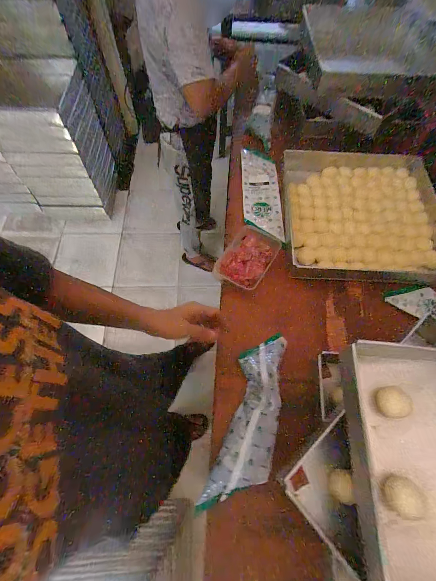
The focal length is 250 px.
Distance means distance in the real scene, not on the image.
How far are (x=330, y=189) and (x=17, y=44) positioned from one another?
732mm

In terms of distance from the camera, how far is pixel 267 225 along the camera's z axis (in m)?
0.719

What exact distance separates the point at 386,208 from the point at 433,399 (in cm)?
53.8

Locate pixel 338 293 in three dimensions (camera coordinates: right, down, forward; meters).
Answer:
(0.292, 0.008, 0.614)

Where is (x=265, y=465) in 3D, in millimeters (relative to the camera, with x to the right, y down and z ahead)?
(86, 318, 456)

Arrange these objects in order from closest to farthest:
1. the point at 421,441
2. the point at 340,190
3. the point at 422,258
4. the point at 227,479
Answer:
the point at 421,441, the point at 227,479, the point at 422,258, the point at 340,190

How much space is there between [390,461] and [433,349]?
7.12 inches

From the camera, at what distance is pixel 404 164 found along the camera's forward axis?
780mm

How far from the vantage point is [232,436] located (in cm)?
47.7

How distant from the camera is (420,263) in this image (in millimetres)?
647

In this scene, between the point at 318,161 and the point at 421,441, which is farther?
the point at 318,161

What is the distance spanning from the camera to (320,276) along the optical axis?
2.012ft

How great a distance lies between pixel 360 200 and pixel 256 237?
33.6 centimetres

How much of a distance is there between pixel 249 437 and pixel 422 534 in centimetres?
25.9

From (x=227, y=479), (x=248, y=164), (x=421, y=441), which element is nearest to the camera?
(x=421, y=441)

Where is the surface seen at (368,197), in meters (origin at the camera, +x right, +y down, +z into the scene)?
(0.439, -0.272, 0.740)

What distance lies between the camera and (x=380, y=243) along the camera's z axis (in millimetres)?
677

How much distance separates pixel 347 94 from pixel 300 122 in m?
0.135

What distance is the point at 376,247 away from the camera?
2.206 ft

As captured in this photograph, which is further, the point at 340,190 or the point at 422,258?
the point at 340,190

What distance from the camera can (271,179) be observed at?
0.777 meters

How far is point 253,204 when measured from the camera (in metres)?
0.756
